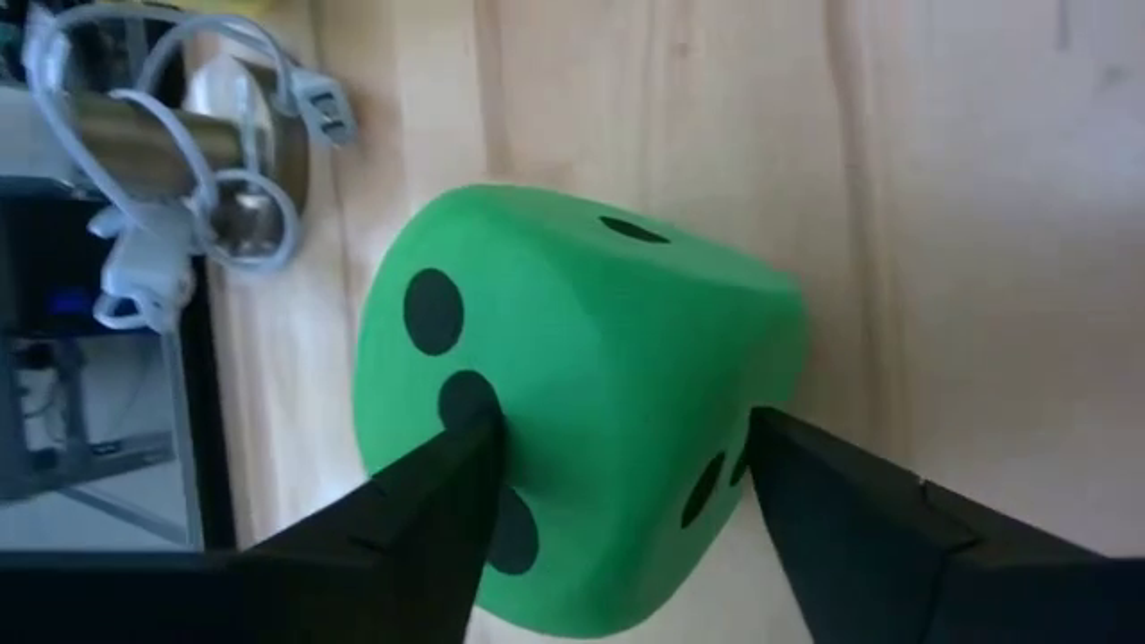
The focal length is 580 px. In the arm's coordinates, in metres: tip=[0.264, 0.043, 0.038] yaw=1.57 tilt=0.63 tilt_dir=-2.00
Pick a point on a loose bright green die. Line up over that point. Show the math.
Loose bright green die: at (573, 385)
Spot straight below the gripper: (631, 428)
Error right in the image ≈ 0.005 m, after correcting for the viewing angle (in raw pixels, the point is left of the landing spot)
Error up in the image ≈ 0.014 m
Image right, in the arm's axes = (cos(yaw), sin(yaw)) = (cos(1.57), sin(1.57)) = (0.001, 1.000)
Image up, in the arm's axes = (-sin(yaw), cos(yaw)) = (-1.000, 0.001)
Move = error right * image right + error up * image up = 0.005 * (0.001, 1.000) + 0.014 * (-1.000, 0.001) = (-0.014, 0.005) m
Goal = tip + move = (0.264, 0.043) + (-0.014, 0.005) = (0.250, 0.048) m
Distance to move = sqrt((-0.014)^2 + 0.005^2) = 0.015 m
Lined up already (within 0.02 m)? 0.015 < 0.02, so yes
